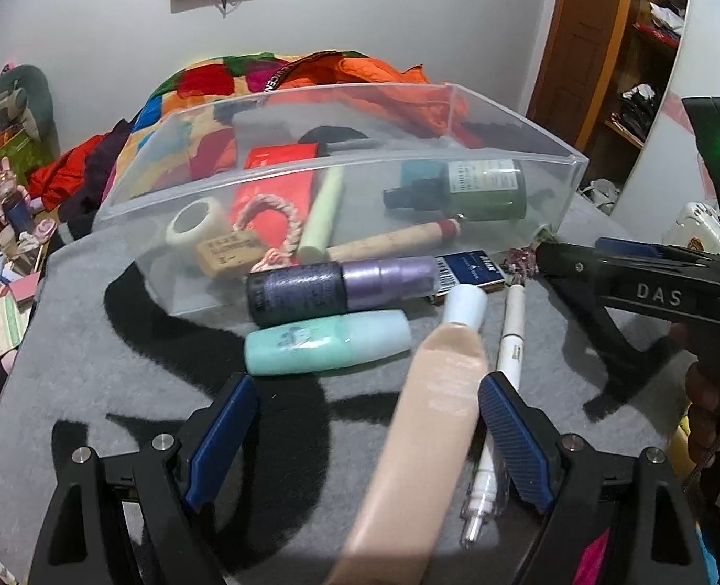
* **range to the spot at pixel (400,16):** 129 cm
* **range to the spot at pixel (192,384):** 13 cm
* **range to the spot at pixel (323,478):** 10 cm
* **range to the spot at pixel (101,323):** 15 cm
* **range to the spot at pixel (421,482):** 9 cm
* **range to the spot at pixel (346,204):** 14 cm
